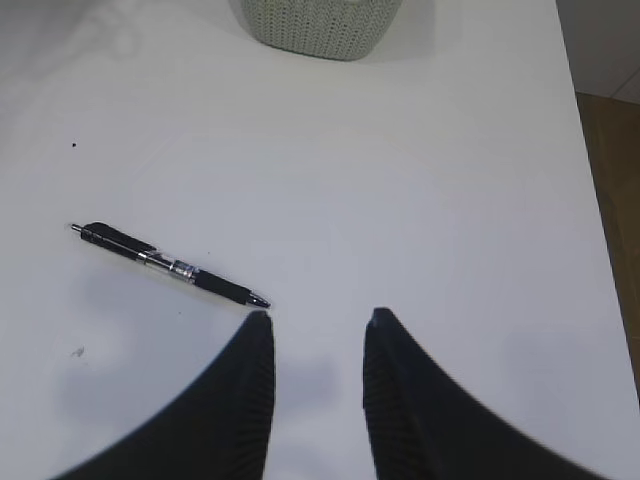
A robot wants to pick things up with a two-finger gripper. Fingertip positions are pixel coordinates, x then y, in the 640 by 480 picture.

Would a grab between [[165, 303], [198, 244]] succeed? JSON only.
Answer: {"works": true}

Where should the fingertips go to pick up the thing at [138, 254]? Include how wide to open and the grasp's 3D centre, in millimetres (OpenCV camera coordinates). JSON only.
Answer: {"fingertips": [[159, 289], [184, 248]], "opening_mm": 34, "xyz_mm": [-104, 33, 343]}

